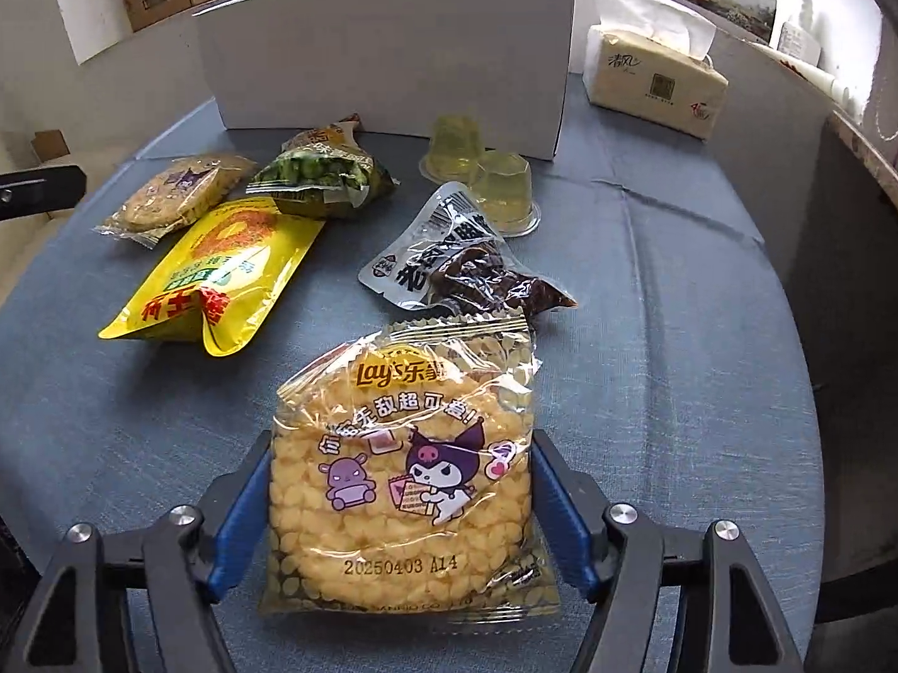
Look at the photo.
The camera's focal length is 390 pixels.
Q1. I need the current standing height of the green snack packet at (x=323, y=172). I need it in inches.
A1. I'd say 1.5 inches.

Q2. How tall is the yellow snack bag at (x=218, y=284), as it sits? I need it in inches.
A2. It stands 1.1 inches high.

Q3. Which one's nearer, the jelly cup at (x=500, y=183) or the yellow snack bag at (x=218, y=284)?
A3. The yellow snack bag is nearer the lens.

